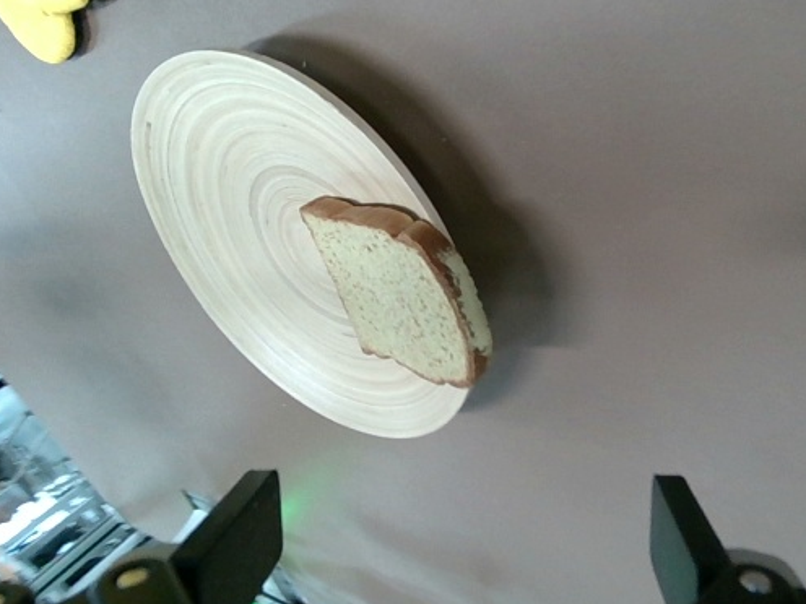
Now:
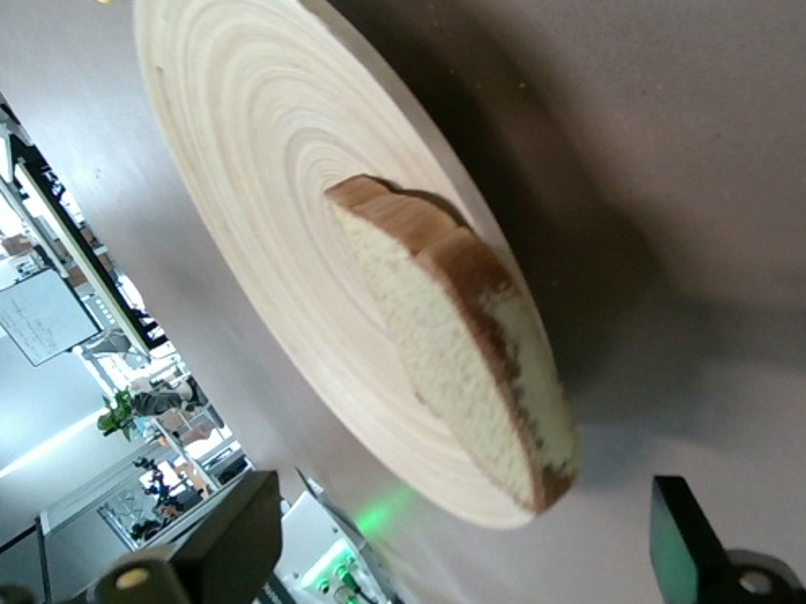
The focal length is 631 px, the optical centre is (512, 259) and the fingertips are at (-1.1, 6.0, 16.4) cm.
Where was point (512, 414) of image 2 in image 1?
[457, 318]
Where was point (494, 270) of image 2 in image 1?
[443, 240]
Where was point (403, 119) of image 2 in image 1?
[379, 155]
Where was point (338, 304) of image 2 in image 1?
[285, 297]
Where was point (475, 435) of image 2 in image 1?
[423, 351]
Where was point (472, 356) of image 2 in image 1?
[432, 288]
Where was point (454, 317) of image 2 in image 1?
[422, 267]
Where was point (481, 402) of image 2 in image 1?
[433, 321]
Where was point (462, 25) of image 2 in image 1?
[403, 103]
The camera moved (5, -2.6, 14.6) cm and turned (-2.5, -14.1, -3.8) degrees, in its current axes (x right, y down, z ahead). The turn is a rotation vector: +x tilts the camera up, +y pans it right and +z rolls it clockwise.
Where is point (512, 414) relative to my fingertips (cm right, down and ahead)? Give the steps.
In image 1: (457, 318)
Lens distortion: small
Corrected for the turn = (457, 318) rotated by (2.5, 14.1, 3.8) degrees = (610, 292)
Disparity in y = 292 - 414 = -122 px
Pixels from centre = 292 - 259 = 33 px
Depth = (focal length * move down - pixels from centre * move ahead) / disparity = (631 * (-2.6) - 33 * 14.6) / (-122) = (-1640.6 - 481.8) / (-122) = -2122.4 / (-122) = 17.4 cm
Right of the camera = (x - centre x) * depth / focal length = (512 - 512) * 17.4 / 631 = 0.0 cm
Down from the camera = (y - centre y) * depth / focal length = (414 - 259) * 17.4 / 631 = 4.3 cm
From the fingertips = (right, down, depth) - fingertips = (0.0, 4.3, 17.4) - (-1.1, 6.0, 16.4) = (1.1, -1.7, 1.0) cm
If I closed now, would that point be between the fingertips? maybe
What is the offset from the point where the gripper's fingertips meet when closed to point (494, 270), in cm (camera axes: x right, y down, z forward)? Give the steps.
In image 1: (443, 240)
Lens distortion: small
Corrected for the turn = (443, 240) rotated by (2.5, 14.1, 3.8) degrees = (601, 213)
Disparity in x = 601 - 494 = 107 px
Pixels from centre = 601 - 512 = 89 px
Depth = (focal length * move right - pixels from centre * move ahead) / disparity = (631 * 5 - 89 * 14.6) / 107 = (3155 - 1299.4) / 107 = 1855.6 / 107 = 17.3 cm
Right of the camera = (x - centre x) * depth / focal length = (494 - 512) * 17.3 / 631 = -0.5 cm
Down from the camera = (y - centre y) * depth / focal length = (270 - 259) * 17.3 / 631 = 0.3 cm
From the fingertips = (right, down, depth) - fingertips = (-0.5, 0.3, 17.3) - (-1.1, 6.0, 16.4) = (0.6, -5.7, 0.9) cm
If I closed now, would that point be between the fingertips? no
